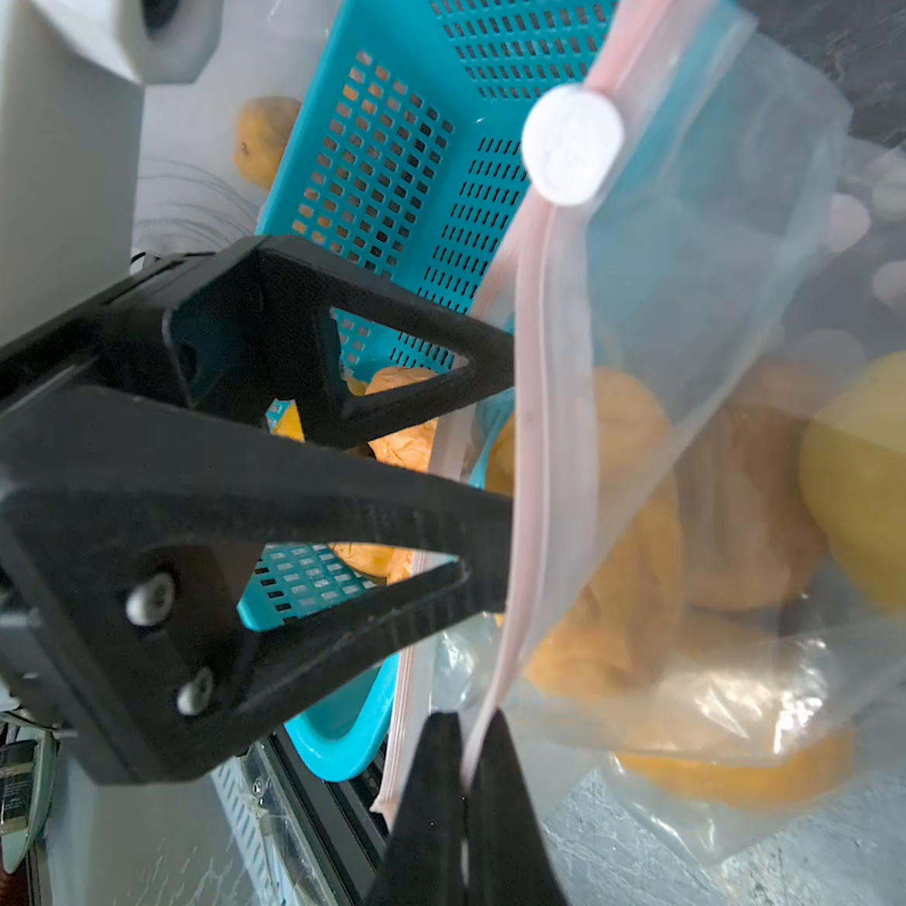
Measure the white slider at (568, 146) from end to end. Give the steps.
Physical span ~ 1.6 cm
Edge pixels: (522, 129), (615, 163)
Span in pixels = sqrt((615 - 522)**2 + (163 - 129)**2) = 99 px
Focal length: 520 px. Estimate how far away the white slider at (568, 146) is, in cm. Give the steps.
Distance = focal length * physical span / span in pixels = 520 * 1.6 / 99 = 8.4 cm
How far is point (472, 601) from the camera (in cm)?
9.1
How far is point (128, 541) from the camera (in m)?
0.069
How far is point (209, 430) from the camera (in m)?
0.074
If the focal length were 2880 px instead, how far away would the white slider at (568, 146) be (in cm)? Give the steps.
Distance = focal length * physical span / span in pixels = 2880 * 1.6 / 99 = 46.5 cm
